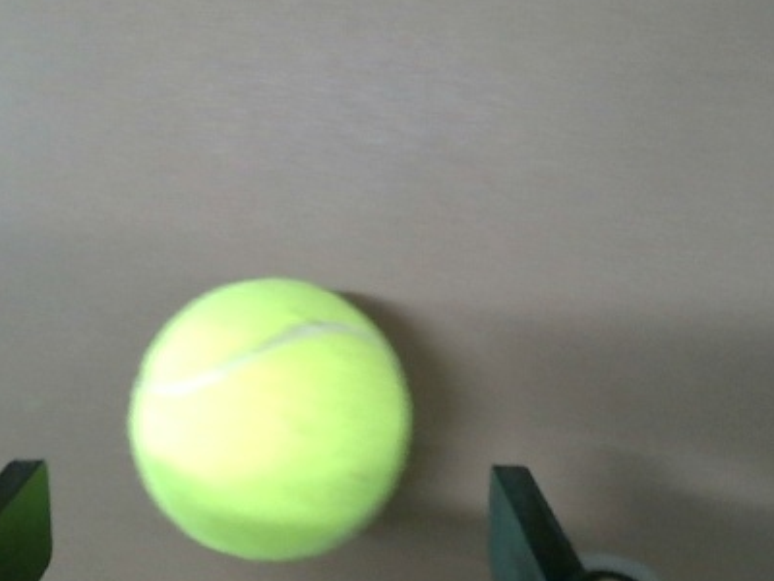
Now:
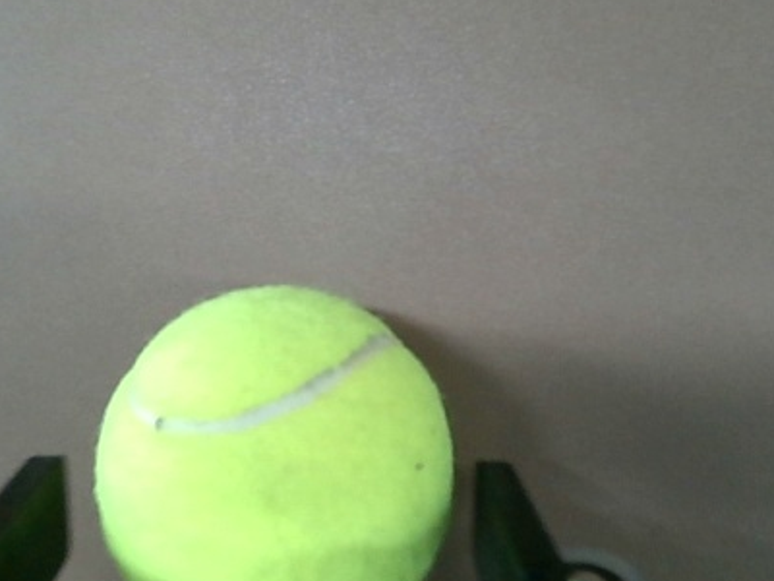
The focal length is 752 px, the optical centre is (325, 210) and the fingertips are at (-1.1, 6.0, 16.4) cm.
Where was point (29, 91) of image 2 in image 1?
[66, 114]
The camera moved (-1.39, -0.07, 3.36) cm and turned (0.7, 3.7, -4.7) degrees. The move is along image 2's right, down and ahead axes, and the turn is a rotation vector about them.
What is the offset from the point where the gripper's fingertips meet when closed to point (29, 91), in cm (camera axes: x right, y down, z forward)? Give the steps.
Match in image 1: (66, 114)
Lens distortion: small
With the camera's turn undone = (66, 114) rotated by (-0.7, -3.7, 4.7) degrees = (20, 98)
Disparity in x = 20 − 29 = -9 px, too small to triangulate
Depth by eye ≈ 19.8 cm
Right of the camera = (x − centre x) × depth ÷ focal length = (29 − 325) × 19.8 ÷ 752 = -7.8 cm
Down from the camera = (y − centre y) × depth ÷ focal length = (91 − 210) × 19.8 ÷ 752 = -3.1 cm
From the fingertips = (right, down, depth) − fingertips = (-7.8, -3.1, 19.8) − (-1.1, 6.0, 16.4) = (-6.7, -9.1, 3.4) cm
Between the fingers? no
